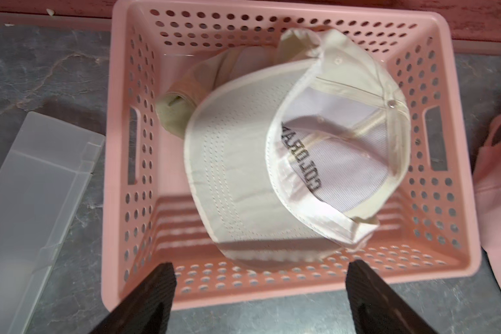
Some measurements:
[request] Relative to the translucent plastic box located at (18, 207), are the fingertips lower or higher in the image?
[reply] Lower.
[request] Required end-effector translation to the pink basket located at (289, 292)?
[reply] 24 mm right, 98 mm down and 52 mm forward.
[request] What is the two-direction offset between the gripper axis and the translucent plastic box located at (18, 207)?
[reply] 241 mm left and 60 mm down.
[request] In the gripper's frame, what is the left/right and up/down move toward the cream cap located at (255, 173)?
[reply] 5 mm left and 30 mm down.
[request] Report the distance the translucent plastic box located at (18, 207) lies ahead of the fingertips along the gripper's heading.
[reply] 107 mm.
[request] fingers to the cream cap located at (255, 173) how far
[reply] 122 mm.
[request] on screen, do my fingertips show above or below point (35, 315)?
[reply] Above.
